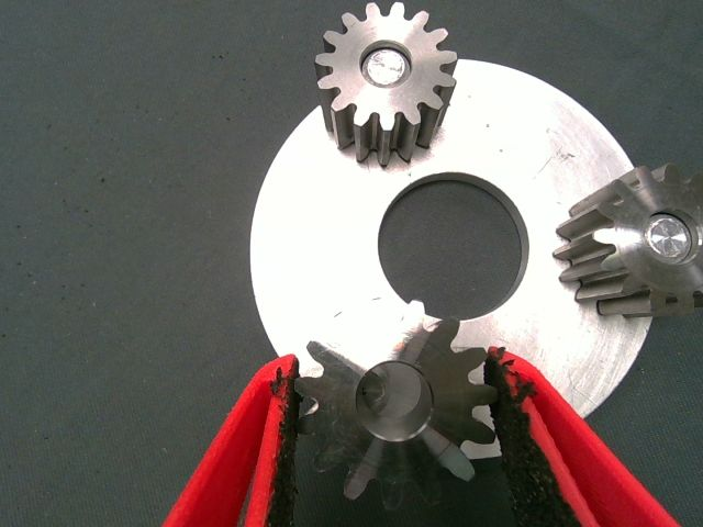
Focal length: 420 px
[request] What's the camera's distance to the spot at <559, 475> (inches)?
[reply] roughly 2.5 inches
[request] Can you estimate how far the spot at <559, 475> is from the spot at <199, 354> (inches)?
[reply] roughly 4.6 inches
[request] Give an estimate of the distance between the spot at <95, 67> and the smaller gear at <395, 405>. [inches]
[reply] roughly 6.7 inches
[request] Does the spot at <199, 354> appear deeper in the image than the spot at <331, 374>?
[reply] yes
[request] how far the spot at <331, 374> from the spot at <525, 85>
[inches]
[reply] roughly 5.1 inches
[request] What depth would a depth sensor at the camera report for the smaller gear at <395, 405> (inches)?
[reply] roughly 3.4 inches
